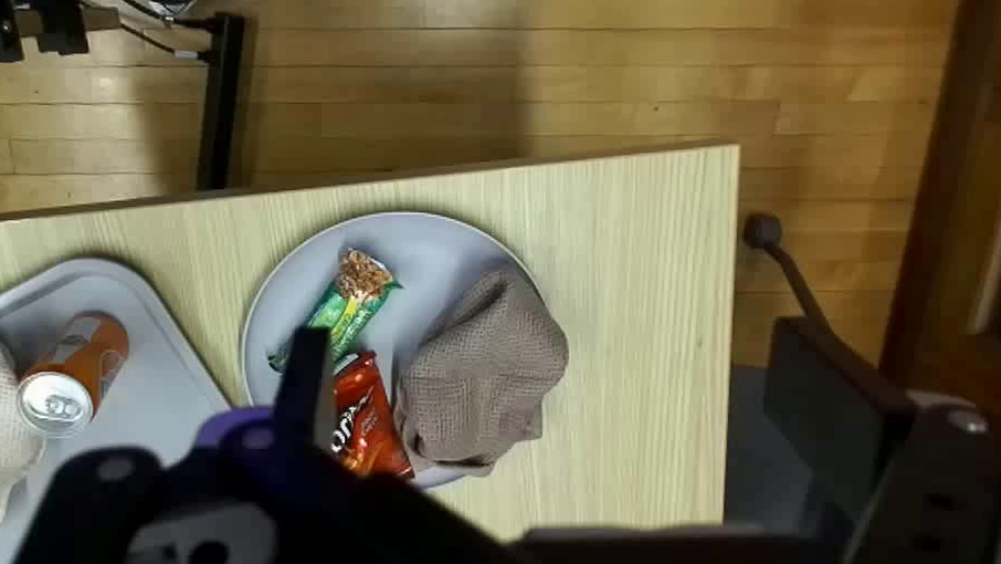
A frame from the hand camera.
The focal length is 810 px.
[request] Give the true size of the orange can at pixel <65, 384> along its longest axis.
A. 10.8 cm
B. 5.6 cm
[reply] A
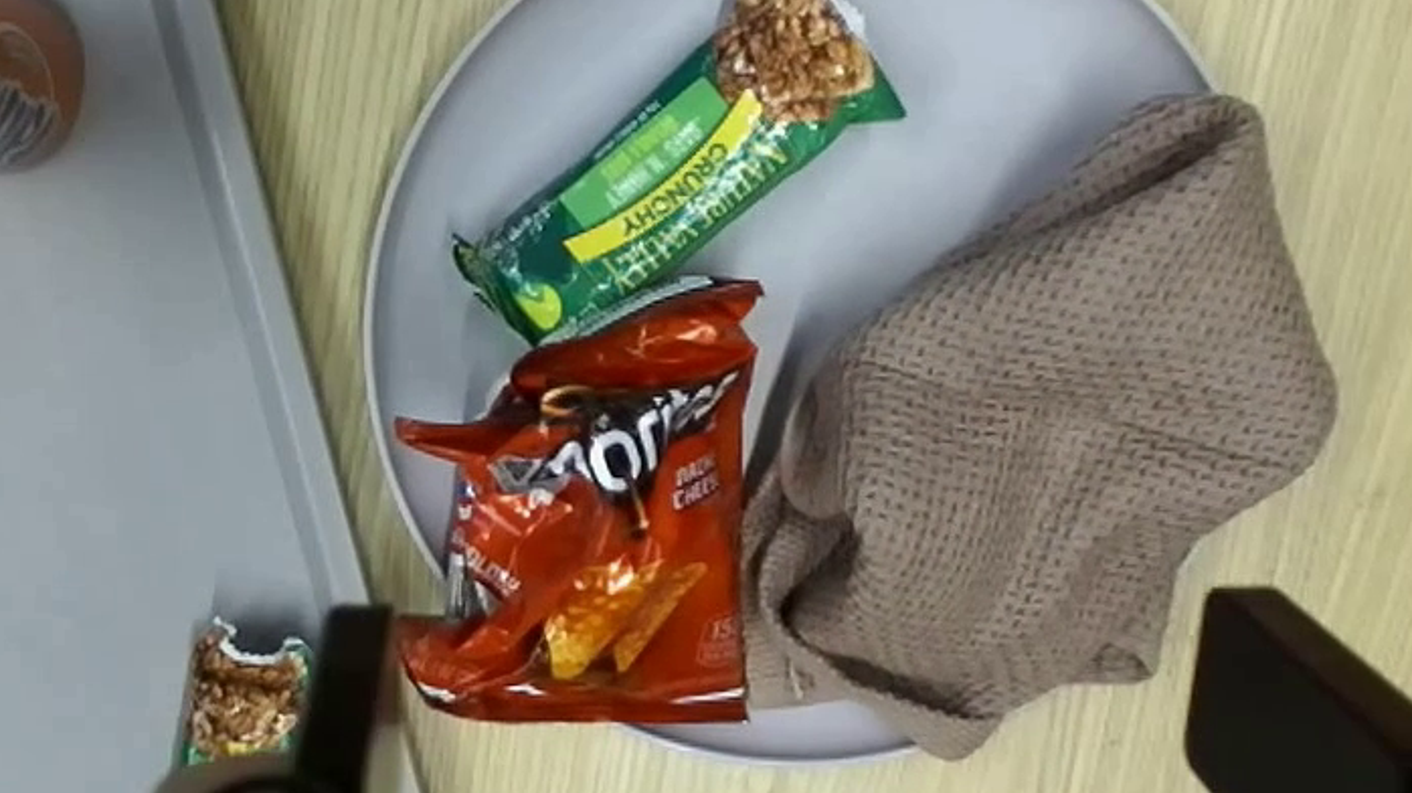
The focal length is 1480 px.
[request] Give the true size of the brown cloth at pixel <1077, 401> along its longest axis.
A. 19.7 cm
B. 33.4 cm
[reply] A
